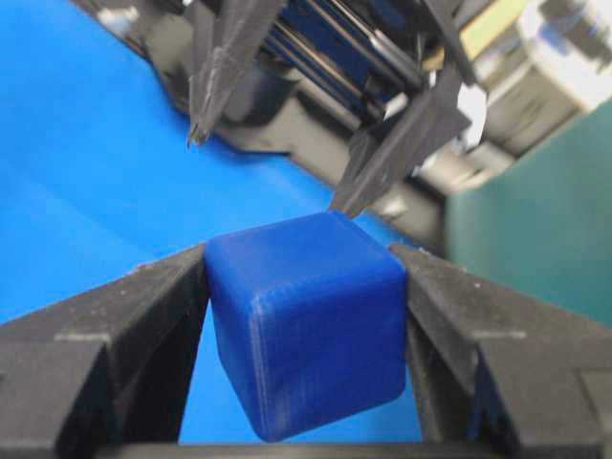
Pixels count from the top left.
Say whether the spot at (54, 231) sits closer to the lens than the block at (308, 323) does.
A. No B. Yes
A
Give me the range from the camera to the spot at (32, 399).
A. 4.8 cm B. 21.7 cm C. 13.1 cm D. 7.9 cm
D
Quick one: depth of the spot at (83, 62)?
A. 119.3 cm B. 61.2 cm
B
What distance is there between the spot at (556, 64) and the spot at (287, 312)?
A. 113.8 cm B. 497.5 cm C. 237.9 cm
C
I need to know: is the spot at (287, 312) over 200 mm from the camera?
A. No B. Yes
A
